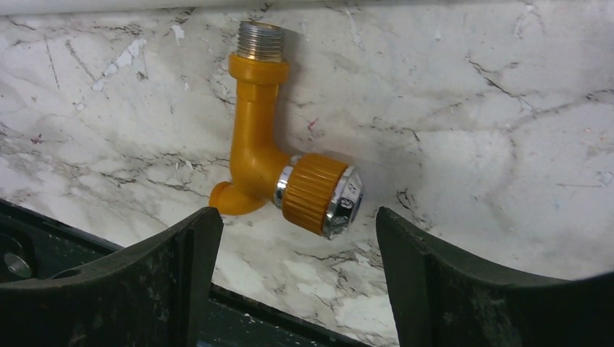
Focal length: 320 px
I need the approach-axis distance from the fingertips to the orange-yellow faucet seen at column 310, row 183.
0.007 meters
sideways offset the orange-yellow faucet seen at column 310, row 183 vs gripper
0.006 meters right
